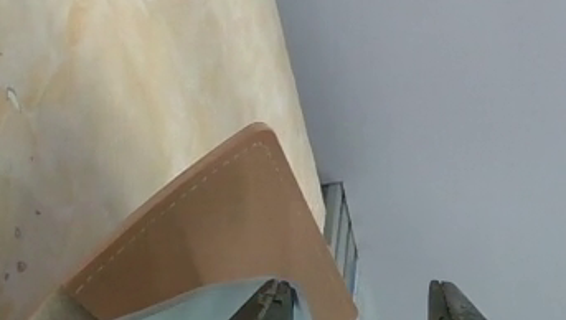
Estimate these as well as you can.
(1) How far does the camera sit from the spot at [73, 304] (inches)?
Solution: It's about 6.3 inches away.
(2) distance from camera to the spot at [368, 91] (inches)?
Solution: 23.1 inches.
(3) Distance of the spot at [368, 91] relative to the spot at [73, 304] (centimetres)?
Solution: I'd say 45.1 centimetres.
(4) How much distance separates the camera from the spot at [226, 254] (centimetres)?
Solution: The depth is 17.7 centimetres.
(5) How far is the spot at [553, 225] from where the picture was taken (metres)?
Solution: About 0.628 metres.
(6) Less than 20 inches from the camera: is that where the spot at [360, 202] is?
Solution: no
